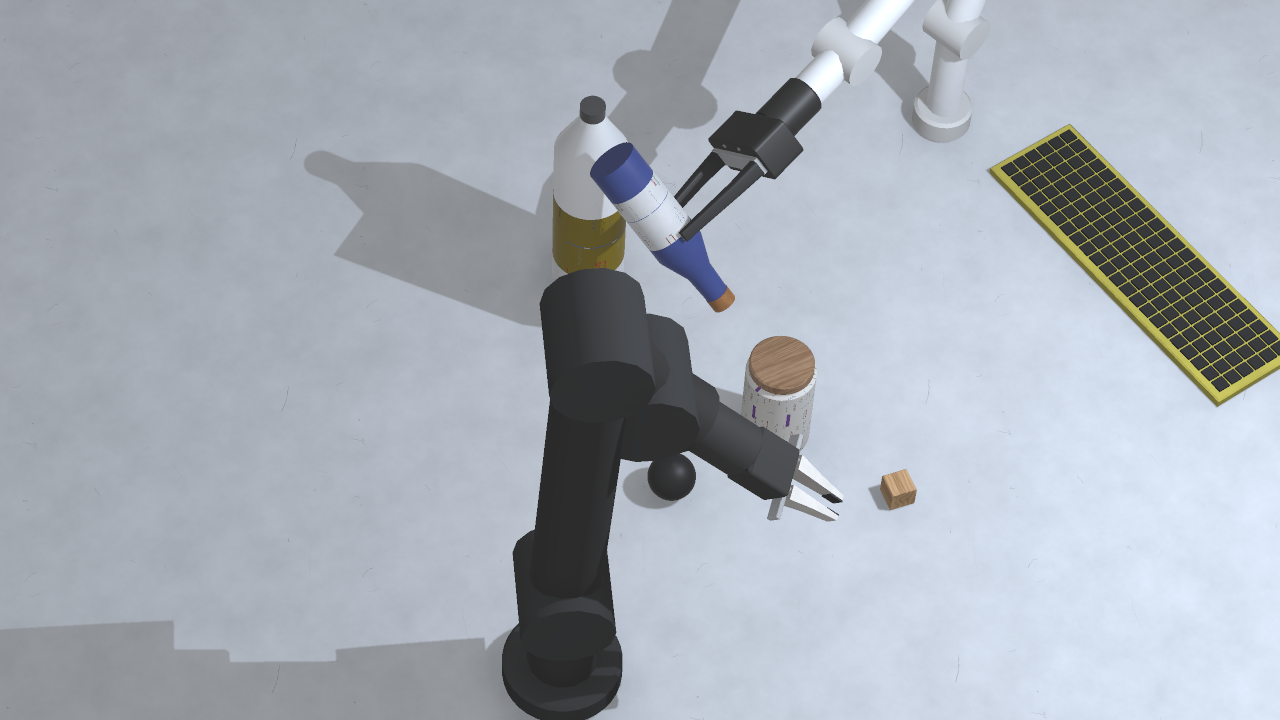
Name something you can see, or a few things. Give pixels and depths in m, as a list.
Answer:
- keyboard (1142, 263): 4.024 m
- bottle (581, 199): 3.832 m

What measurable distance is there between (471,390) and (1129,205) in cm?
86.0

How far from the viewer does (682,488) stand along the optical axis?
378.2 centimetres

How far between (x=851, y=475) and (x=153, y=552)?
816 millimetres

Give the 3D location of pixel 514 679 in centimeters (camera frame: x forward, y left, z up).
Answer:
(363.1, 13.9, -35.4)

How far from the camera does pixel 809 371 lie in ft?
12.31

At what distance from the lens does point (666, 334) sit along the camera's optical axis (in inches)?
129.63

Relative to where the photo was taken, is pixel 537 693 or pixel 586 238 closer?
pixel 537 693

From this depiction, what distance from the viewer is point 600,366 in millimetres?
3111

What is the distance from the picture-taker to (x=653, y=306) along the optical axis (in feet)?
13.07

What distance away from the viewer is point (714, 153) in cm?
383.4

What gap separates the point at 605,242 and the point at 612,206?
6.4cm

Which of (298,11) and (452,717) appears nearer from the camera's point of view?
(452,717)

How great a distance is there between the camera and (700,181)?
150.68 inches

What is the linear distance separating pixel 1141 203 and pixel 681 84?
1.979ft

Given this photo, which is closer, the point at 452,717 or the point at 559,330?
the point at 559,330

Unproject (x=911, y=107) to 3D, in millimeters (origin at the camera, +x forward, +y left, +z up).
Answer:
(4182, -346, 322)

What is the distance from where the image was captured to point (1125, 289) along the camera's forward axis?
4000 millimetres
